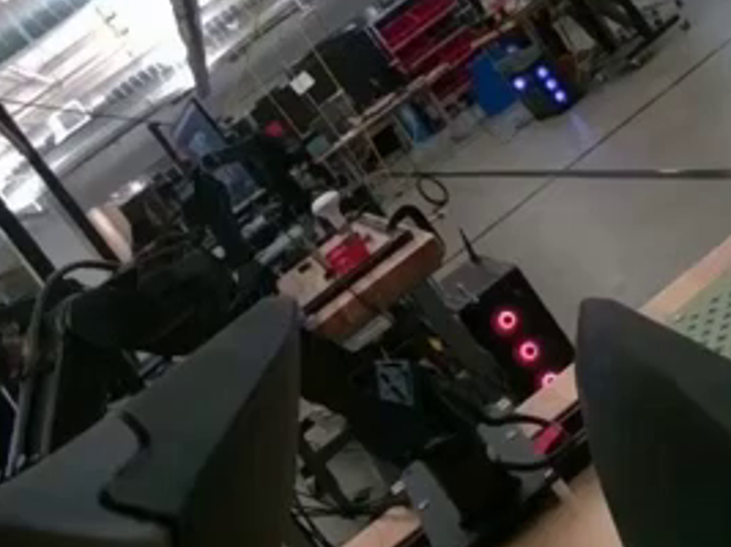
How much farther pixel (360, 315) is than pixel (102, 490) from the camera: 1.94 metres.
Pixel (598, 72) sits 5.73 metres from the camera.
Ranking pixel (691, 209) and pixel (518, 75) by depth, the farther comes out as pixel (518, 75).
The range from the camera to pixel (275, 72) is 5.41 metres.
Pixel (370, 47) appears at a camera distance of 5.37 metres.
